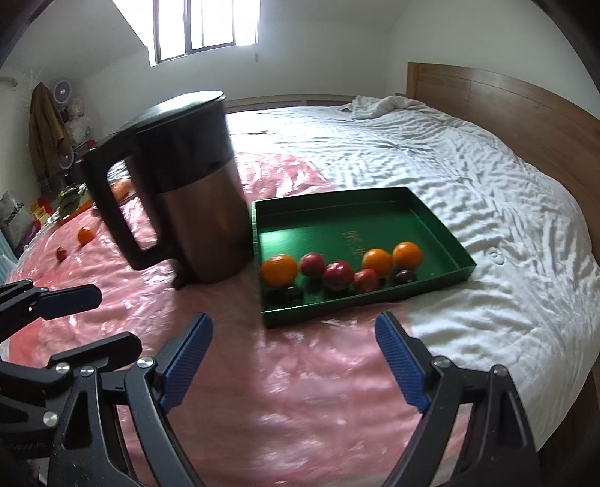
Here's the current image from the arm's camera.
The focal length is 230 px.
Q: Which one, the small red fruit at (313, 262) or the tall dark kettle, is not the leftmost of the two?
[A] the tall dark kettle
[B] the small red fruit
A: [B] the small red fruit
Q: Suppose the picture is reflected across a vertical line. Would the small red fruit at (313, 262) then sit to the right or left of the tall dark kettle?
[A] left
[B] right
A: [A] left
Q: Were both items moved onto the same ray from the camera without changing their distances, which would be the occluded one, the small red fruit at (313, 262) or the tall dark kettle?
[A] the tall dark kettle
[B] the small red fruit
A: [B] the small red fruit
